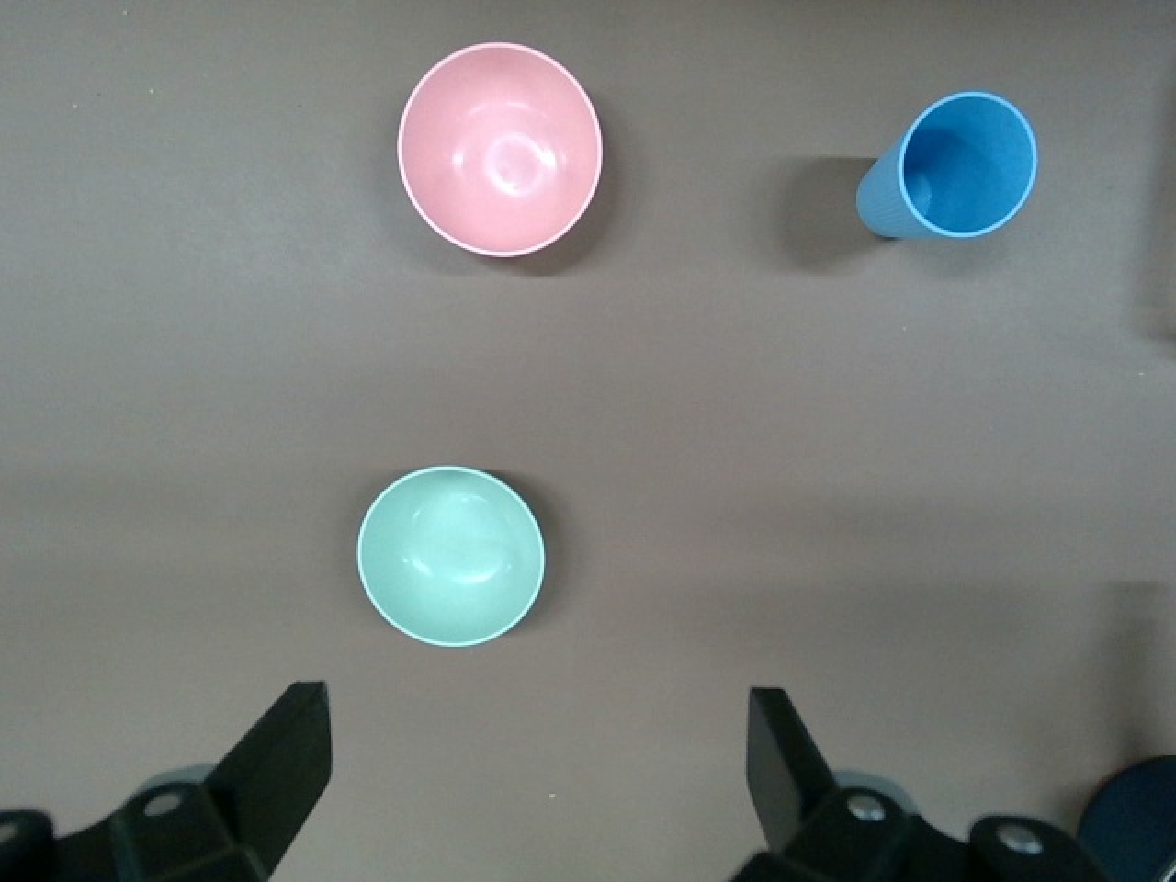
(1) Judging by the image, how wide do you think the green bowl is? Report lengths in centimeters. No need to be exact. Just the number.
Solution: 14
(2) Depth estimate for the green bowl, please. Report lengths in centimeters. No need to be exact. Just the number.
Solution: 56
